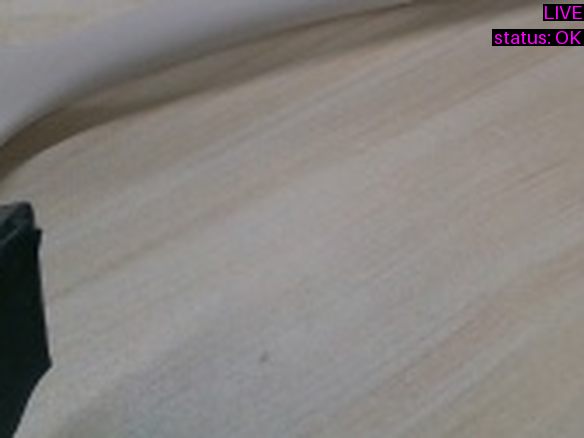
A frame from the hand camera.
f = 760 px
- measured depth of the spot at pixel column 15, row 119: 6.0 in.
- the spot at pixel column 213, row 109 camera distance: 6.7 in.
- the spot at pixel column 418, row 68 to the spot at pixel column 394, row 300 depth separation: 1.3 in.
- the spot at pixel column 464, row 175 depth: 6.7 in.
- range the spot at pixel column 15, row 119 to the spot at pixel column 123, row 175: 1.0 in.
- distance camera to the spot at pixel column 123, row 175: 6.2 in.
